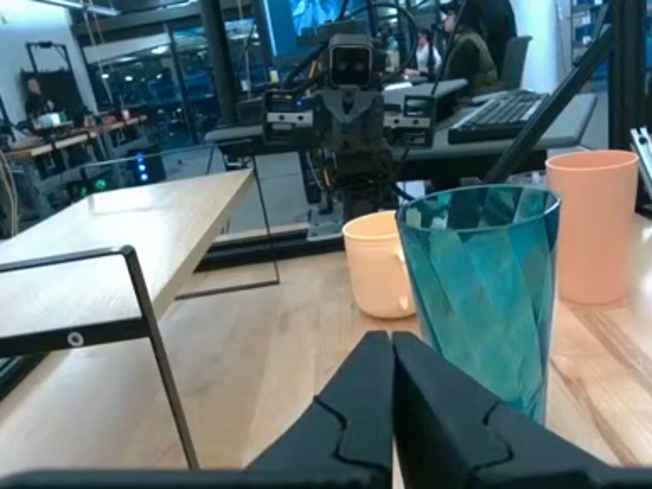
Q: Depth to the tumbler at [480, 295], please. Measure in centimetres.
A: Approximately 28 centimetres
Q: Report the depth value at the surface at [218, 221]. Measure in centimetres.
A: Approximately 44 centimetres
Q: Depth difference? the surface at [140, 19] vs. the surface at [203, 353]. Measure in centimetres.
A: Approximately 360 centimetres
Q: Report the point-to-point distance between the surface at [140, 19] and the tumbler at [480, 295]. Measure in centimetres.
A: Approximately 446 centimetres
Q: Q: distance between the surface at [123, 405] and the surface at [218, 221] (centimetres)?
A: Approximately 18 centimetres
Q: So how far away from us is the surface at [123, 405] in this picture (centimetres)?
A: Approximately 47 centimetres
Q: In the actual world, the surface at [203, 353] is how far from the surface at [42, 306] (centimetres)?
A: Approximately 26 centimetres
